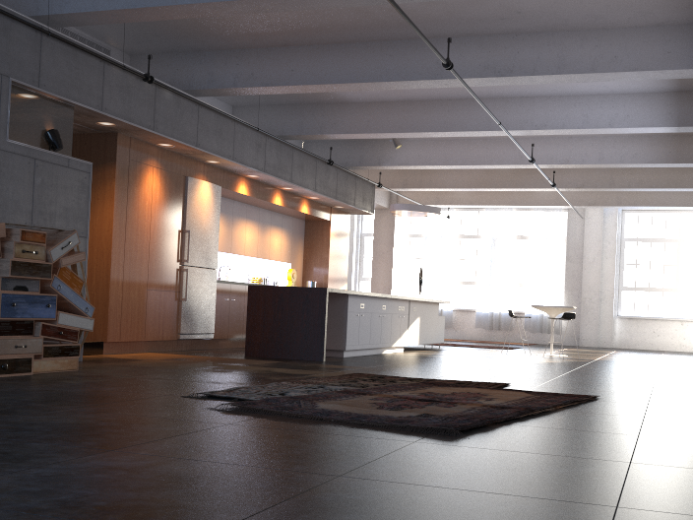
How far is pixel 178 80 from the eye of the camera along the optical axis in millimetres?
11704

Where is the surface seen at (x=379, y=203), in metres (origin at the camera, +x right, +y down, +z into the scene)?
(0.83, -1.41, 21.88)

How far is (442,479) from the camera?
3560 millimetres

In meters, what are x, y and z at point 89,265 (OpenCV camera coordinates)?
(-3.16, 0.07, 10.86)

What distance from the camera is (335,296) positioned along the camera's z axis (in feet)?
41.0

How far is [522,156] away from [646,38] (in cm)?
625

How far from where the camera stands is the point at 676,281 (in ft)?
75.2

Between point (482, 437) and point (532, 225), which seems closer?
point (482, 437)

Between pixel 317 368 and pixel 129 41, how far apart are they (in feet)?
16.1

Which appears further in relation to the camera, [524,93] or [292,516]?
[524,93]

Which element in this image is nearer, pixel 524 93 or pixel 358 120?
pixel 524 93

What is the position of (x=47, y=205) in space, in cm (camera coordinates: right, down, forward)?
(-301, -54, 895)

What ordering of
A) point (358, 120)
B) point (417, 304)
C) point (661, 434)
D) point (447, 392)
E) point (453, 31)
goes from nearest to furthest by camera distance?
point (661, 434) → point (447, 392) → point (453, 31) → point (358, 120) → point (417, 304)

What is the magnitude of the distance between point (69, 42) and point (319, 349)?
4730 mm

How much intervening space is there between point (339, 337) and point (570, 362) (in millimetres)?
4030

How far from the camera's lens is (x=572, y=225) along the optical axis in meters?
23.7

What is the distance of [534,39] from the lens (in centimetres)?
1006

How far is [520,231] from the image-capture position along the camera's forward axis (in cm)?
2435

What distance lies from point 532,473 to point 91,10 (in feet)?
22.4

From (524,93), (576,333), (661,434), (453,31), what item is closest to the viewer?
(661,434)

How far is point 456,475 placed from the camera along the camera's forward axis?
3661 millimetres

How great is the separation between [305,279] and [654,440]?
12.8 meters

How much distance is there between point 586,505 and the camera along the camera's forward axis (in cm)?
315
